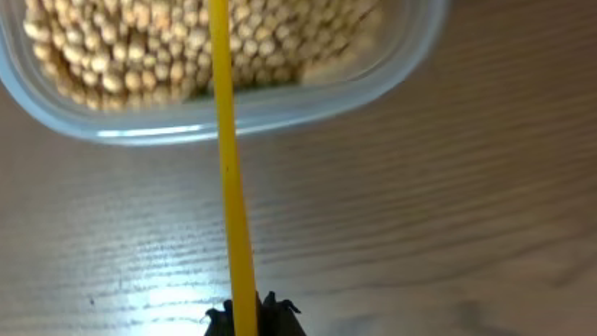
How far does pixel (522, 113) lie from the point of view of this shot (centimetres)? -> It's about 25.3 centimeters away.
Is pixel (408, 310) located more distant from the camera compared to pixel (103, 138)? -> yes
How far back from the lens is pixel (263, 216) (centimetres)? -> Estimated at 25.0 centimeters.
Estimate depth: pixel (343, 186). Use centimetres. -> The camera is 25.1 centimeters from pixel (343, 186).
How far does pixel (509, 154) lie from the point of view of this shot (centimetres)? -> I'd estimate 25.7 centimeters.
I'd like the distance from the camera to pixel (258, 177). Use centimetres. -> Around 24.5 centimeters.
